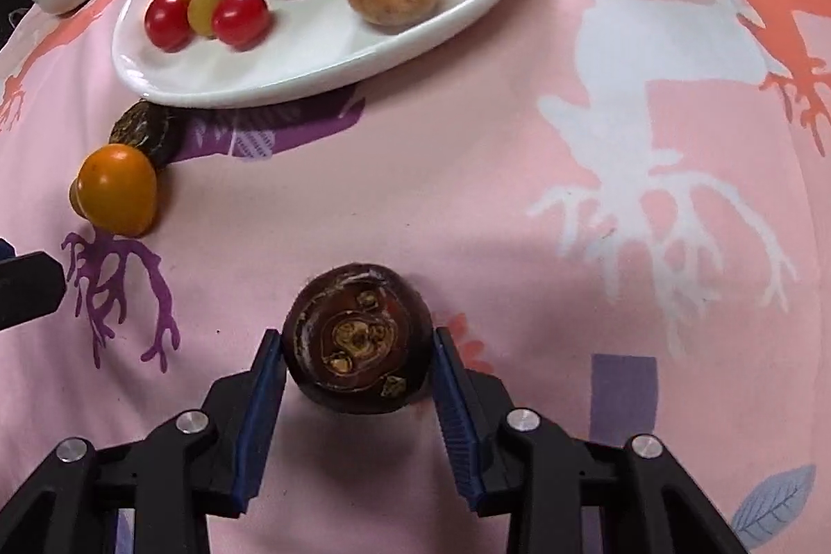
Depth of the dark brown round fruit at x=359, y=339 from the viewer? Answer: 10.9 cm
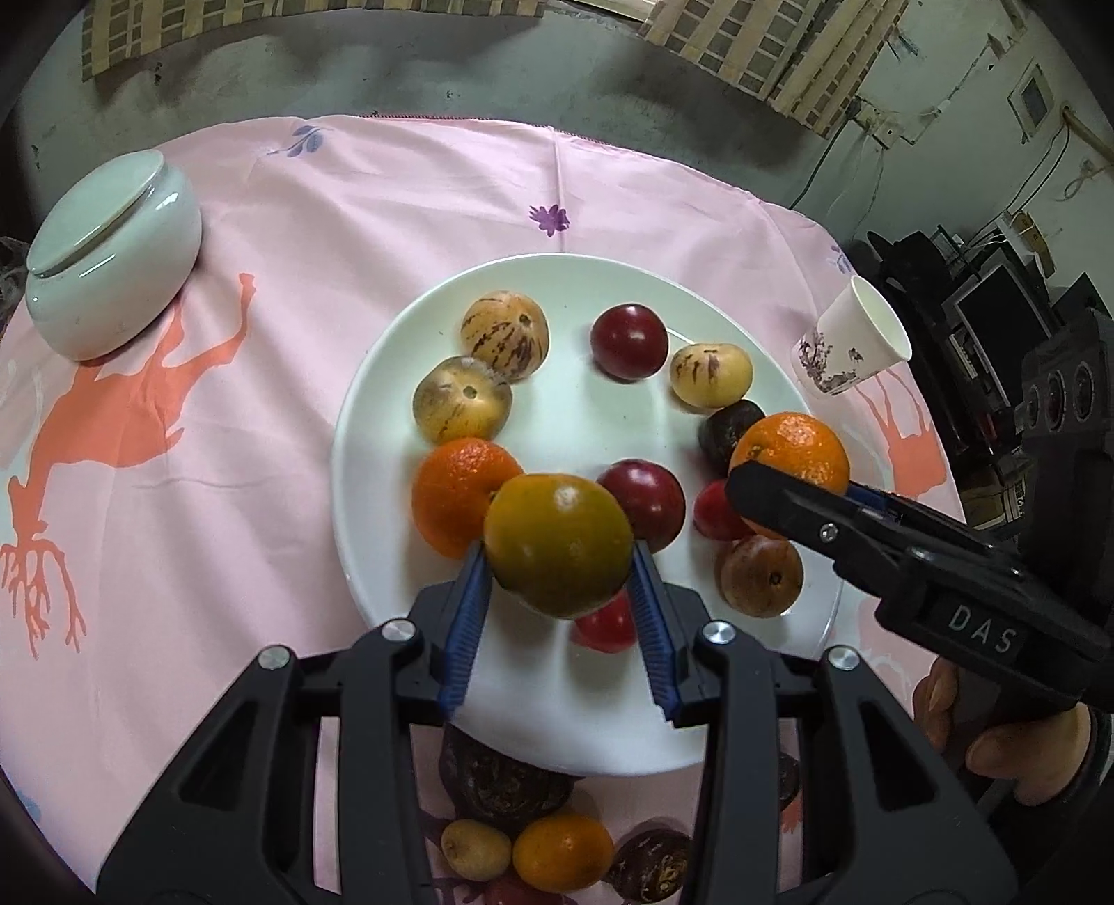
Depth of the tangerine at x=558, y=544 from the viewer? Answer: 10.1 cm
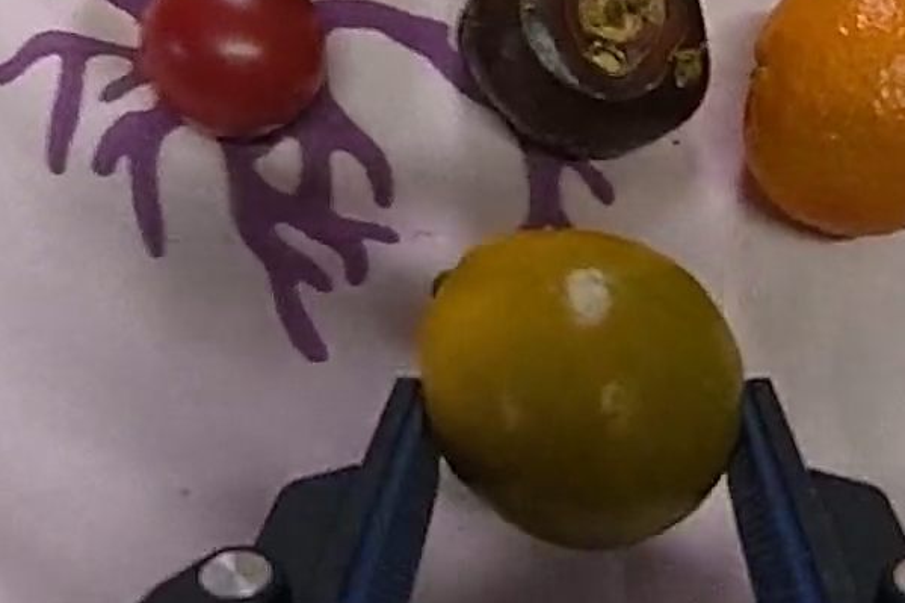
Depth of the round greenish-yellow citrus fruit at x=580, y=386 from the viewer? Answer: 10.0 cm
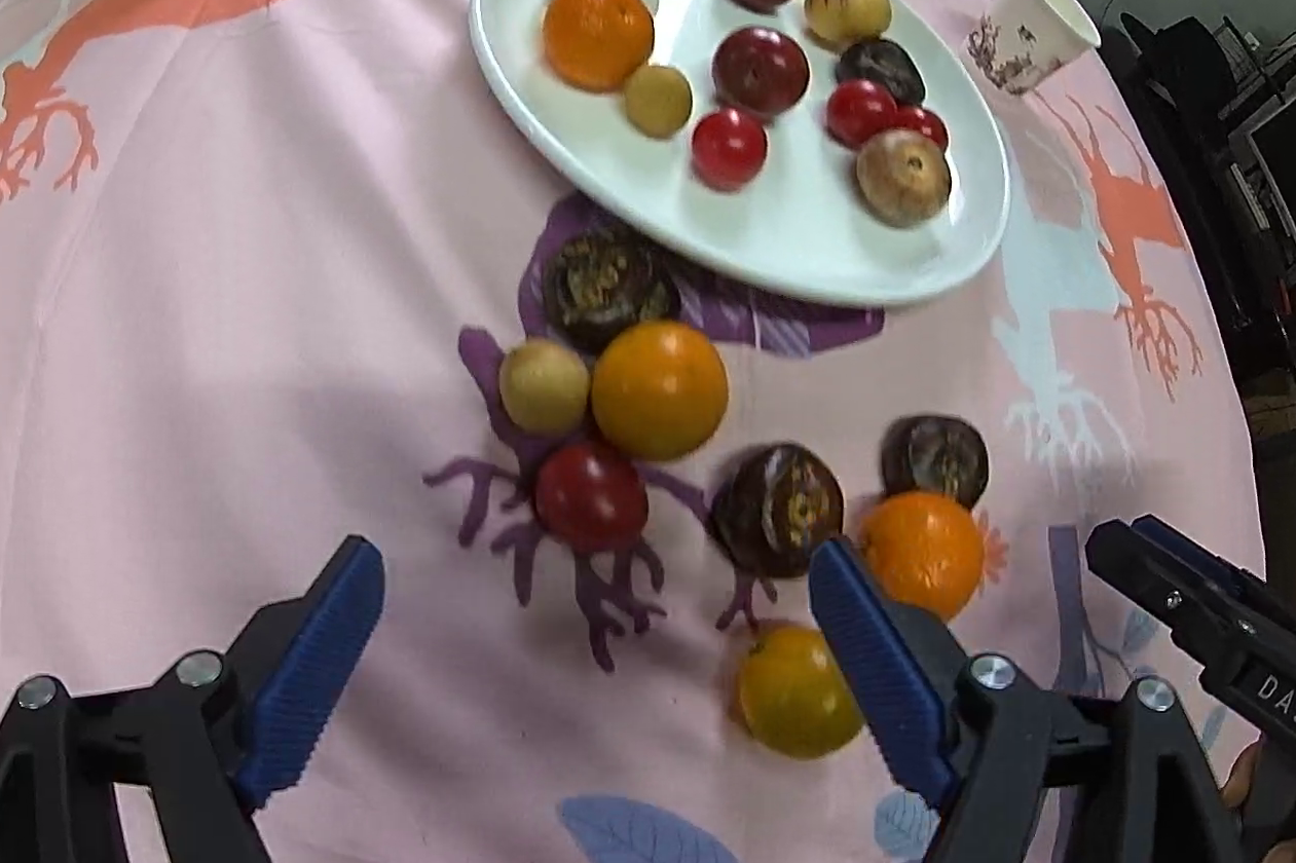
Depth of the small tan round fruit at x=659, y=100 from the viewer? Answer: 21.8 cm
